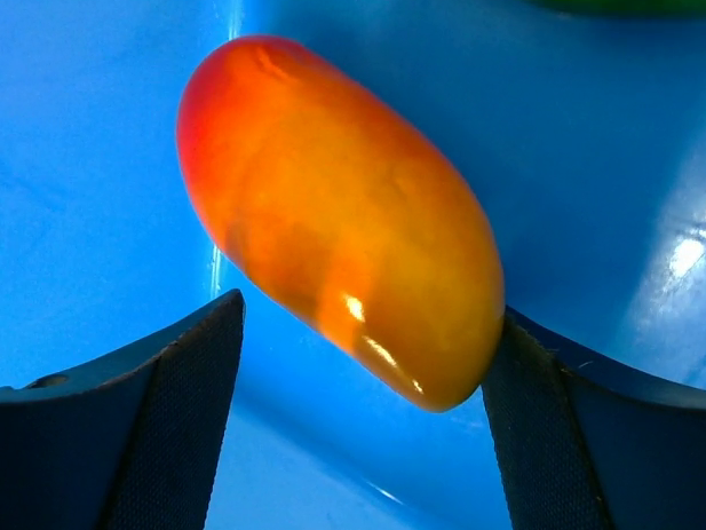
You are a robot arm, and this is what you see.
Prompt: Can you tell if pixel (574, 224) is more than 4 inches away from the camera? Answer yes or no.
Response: yes

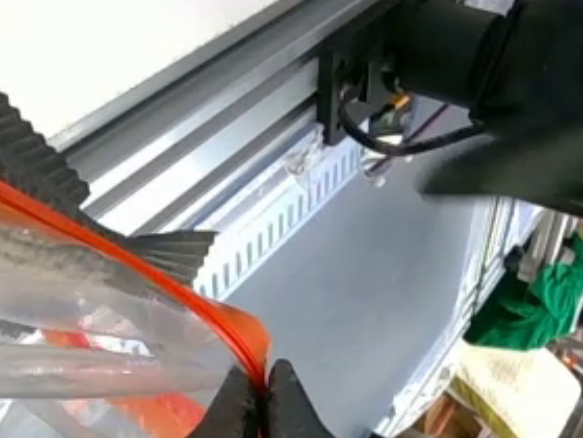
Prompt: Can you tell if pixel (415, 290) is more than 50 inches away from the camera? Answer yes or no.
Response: no

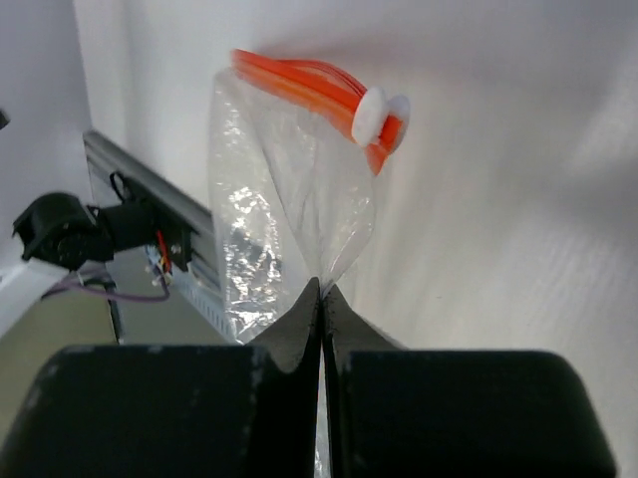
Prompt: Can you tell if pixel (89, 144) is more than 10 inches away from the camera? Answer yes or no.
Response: yes

